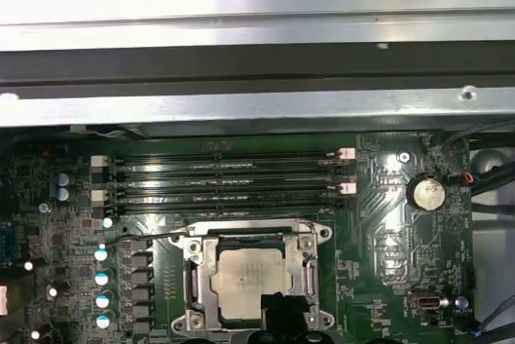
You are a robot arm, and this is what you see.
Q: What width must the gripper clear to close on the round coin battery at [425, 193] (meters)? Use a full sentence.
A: To grasp the round coin battery at [425, 193], the gripper must open about 0.025 m.
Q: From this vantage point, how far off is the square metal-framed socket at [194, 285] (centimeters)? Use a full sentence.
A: The square metal-framed socket at [194, 285] sits 24.2 cm from the camera.
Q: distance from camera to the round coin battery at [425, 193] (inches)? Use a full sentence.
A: Looking through the camera, the round coin battery at [425, 193] is about 9.6 in away.
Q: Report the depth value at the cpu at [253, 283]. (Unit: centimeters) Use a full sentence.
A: From the lens, the cpu at [253, 283] is about 24.0 cm away.
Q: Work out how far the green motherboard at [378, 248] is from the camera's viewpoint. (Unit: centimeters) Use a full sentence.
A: Looking through the camera, the green motherboard at [378, 248] is about 25.0 cm away.
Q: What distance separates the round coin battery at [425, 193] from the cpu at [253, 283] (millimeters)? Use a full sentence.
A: As the crow flies, the round coin battery at [425, 193] to the cpu at [253, 283] is 123 mm.
